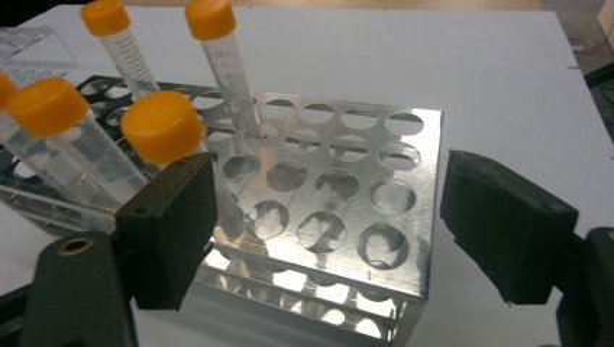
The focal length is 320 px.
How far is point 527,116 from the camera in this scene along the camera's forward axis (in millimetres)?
257

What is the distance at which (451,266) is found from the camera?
188 mm

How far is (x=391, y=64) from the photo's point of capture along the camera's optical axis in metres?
0.333

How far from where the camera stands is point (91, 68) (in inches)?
15.83

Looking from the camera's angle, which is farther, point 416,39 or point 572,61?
point 416,39

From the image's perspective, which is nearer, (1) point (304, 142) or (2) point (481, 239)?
(2) point (481, 239)

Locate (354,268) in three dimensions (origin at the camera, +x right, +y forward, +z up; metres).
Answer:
(0.017, 0.111, -0.034)

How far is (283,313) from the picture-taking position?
180 millimetres

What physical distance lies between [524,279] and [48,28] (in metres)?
0.428

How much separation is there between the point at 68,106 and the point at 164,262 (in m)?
0.076

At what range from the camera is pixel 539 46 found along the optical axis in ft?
1.058

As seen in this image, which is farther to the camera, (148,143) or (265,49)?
(265,49)

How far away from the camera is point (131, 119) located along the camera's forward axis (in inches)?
3.54

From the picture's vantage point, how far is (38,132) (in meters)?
0.106

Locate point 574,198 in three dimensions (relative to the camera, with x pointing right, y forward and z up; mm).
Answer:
(171, 200, -16)

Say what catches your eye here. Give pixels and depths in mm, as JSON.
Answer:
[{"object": "silver rack", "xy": [404, 210], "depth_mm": 127}]

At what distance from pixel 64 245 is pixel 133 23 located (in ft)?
1.767

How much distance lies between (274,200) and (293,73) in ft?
0.793
